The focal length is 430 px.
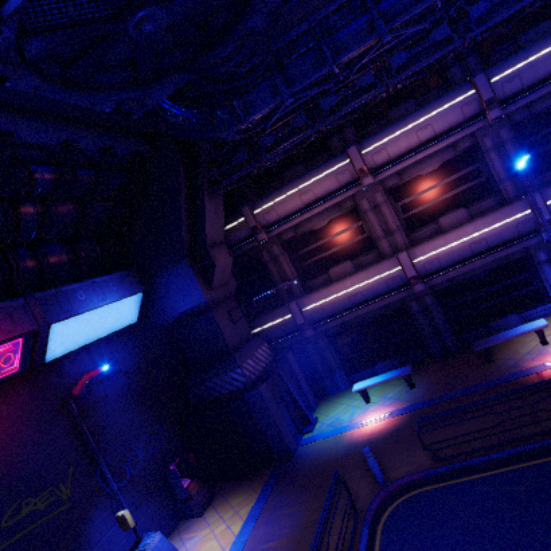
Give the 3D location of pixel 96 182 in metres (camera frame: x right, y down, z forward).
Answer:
(-5.67, -2.95, 13.72)

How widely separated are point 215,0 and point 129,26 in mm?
1800

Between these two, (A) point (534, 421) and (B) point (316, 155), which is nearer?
(A) point (534, 421)

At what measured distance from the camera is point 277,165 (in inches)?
753

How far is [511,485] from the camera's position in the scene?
31.0ft

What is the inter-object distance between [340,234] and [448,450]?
9.90 m

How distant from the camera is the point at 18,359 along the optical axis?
1190 cm

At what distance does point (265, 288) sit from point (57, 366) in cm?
966

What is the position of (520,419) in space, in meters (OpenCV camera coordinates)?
(6.48, 3.81, 11.23)

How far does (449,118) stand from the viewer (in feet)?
51.0

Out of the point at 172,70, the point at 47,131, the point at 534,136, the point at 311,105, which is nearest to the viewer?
the point at 172,70

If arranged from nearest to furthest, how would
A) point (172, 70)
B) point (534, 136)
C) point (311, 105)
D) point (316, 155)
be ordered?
point (172, 70) < point (311, 105) < point (534, 136) < point (316, 155)

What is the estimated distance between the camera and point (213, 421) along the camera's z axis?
54.0 feet

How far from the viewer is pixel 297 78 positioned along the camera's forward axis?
10.3 m

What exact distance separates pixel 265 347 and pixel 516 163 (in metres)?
11.7

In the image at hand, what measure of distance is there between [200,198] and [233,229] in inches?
120

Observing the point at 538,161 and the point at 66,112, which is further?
the point at 538,161

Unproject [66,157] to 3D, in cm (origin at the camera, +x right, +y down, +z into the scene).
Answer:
(-581, -327, 1208)

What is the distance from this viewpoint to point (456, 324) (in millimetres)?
17934

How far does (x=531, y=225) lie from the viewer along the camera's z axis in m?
15.4

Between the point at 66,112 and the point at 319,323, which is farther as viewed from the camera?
the point at 319,323

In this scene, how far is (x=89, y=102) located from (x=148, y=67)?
1502 millimetres

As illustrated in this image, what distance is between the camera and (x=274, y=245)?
1921 centimetres
